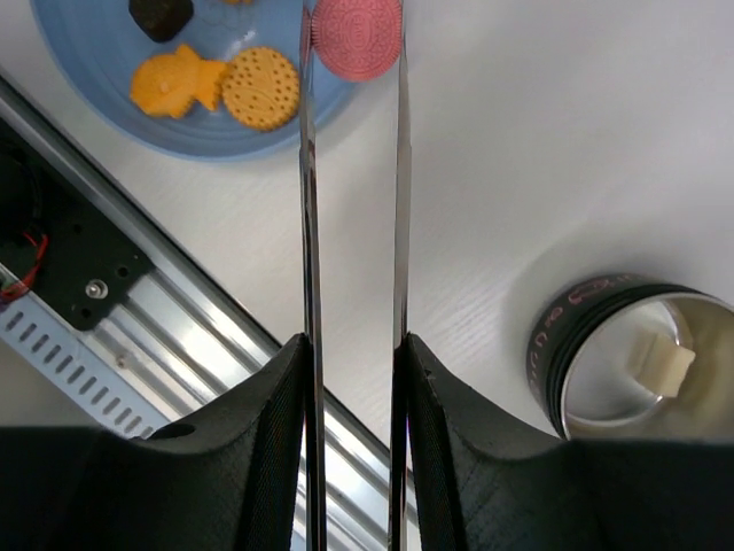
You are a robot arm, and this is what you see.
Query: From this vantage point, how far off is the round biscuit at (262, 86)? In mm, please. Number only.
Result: 262
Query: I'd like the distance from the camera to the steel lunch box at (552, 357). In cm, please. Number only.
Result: 26.0
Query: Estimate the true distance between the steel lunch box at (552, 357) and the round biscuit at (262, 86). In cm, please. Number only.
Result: 23.1
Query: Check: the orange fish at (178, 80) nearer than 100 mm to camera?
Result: no
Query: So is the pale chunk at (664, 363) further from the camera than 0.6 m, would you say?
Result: no
